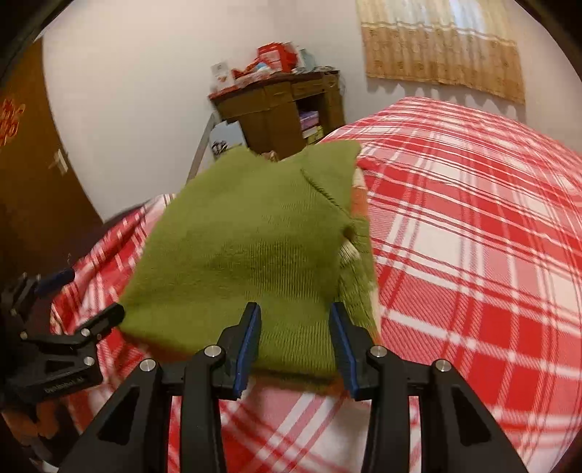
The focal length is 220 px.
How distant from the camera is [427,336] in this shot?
4.80 inches

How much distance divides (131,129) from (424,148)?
1.573 meters

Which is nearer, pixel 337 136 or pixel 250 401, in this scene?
pixel 250 401

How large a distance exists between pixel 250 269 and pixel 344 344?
0.080m

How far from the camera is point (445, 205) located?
19.7 cm

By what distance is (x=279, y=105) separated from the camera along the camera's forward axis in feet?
4.268

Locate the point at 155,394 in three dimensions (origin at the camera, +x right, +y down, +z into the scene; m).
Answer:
(-0.047, 0.049, 0.054)

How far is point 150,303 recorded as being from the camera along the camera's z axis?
0.486 feet

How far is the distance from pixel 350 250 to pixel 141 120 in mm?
1618

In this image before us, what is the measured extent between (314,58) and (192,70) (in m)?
1.319

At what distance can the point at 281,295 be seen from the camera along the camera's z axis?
5.26 inches

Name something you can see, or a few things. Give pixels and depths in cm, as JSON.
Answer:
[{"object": "sweater", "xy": [247, 247], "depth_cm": 14.3}, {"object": "bed", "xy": [473, 255], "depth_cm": 15.2}]

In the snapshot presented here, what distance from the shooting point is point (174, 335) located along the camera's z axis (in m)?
0.132

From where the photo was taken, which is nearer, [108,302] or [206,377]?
[206,377]

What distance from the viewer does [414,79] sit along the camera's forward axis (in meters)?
1.322

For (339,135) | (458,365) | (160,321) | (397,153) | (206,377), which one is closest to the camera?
(206,377)

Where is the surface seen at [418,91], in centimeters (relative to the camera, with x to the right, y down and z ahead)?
(114.8, -145.7, 141.7)

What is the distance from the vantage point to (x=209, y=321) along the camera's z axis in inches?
5.24
